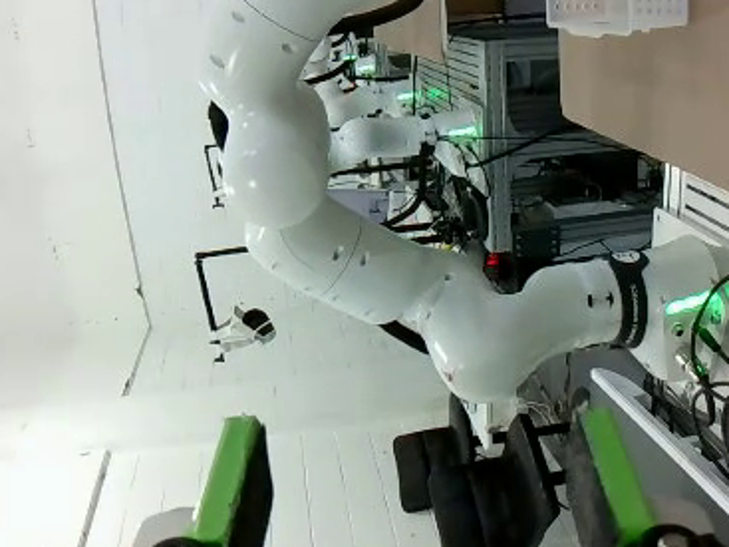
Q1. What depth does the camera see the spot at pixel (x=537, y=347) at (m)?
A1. 0.813 m

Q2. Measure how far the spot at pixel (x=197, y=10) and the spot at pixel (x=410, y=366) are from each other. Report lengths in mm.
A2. 2721 mm

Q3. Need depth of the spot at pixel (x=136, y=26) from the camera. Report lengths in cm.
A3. 446.1 cm

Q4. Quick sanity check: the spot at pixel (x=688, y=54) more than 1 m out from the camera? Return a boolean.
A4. false

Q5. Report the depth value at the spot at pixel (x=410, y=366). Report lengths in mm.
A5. 4478 mm

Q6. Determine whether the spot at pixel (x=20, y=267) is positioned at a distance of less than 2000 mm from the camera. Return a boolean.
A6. false

